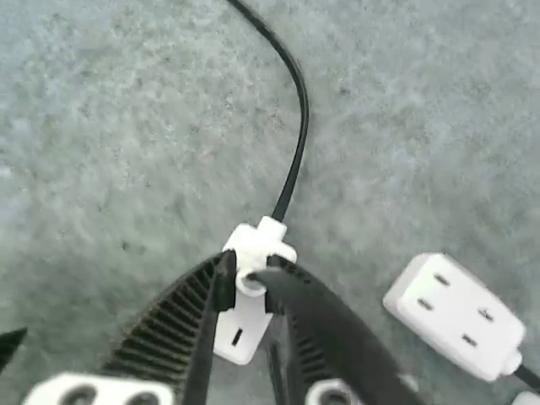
Operator: Teleop here, how wide is the white outlet socket so I can set the jaws?
Robot: approximately 3.2 cm
Operator: Check the length of the white outlet socket.
Robot: approximately 5.8 cm
Operator: Can you tell how far the white outlet socket is from the camera?
Robot: approximately 14.8 cm
